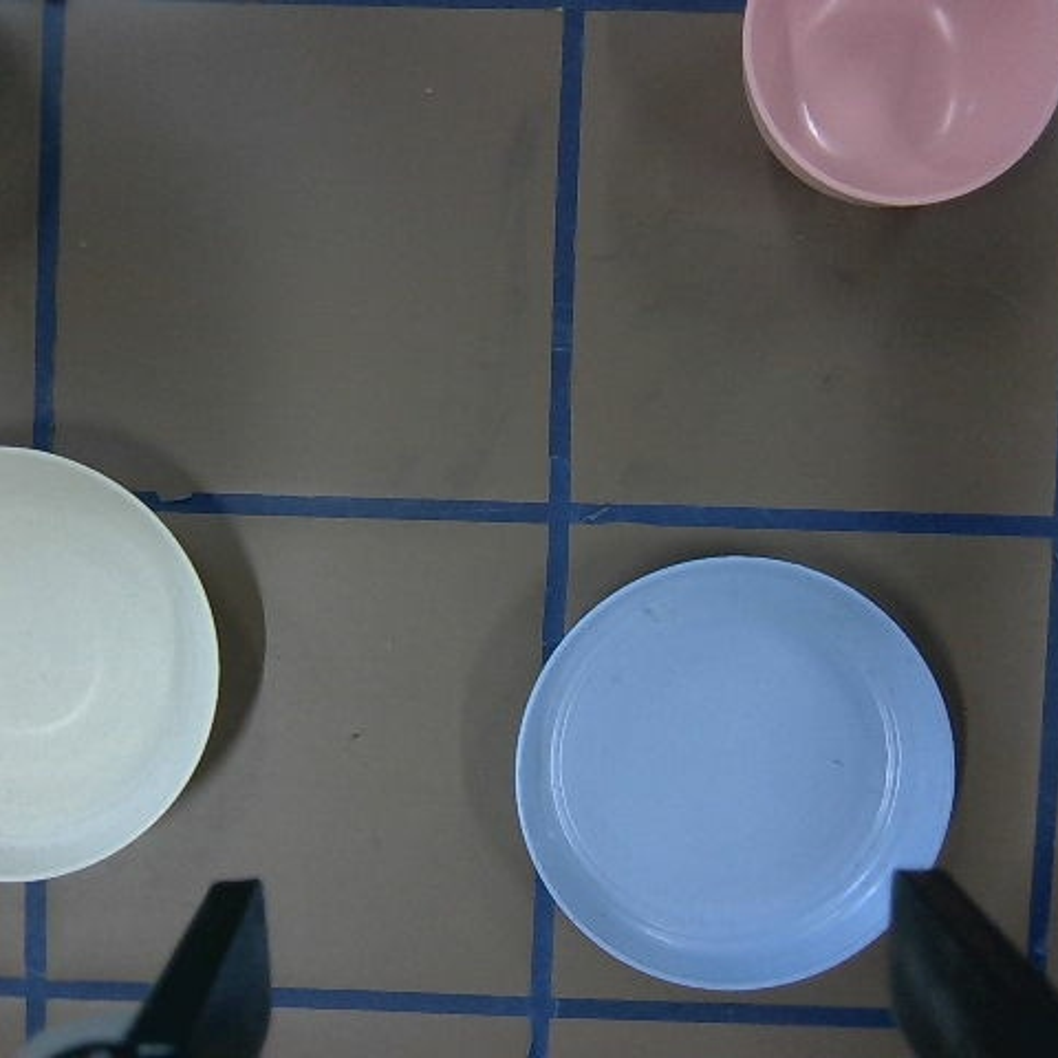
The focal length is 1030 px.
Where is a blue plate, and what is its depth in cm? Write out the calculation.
Position in the image: (737, 774)
Opposite edges: (600, 949), (865, 596)
Span in pixels = sqrt((865 - 600)^2 + (949 - 596)^2) = 441 px
True span: about 20.4 cm
Depth = focal length * true span / span in pixels = 1030 * 20.4 / 441 = 47.6 cm
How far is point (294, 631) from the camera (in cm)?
49.4
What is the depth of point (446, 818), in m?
0.497
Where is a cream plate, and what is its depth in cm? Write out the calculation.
Position in the image: (1, 660)
Opposite edges: (3, 448), (3, 882)
Span in pixels = 882 - 448 = 434 px
True span: about 20.3 cm
Depth = focal length * true span / span in pixels = 1030 * 20.3 / 434 = 48.2 cm
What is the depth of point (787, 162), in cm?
45.0
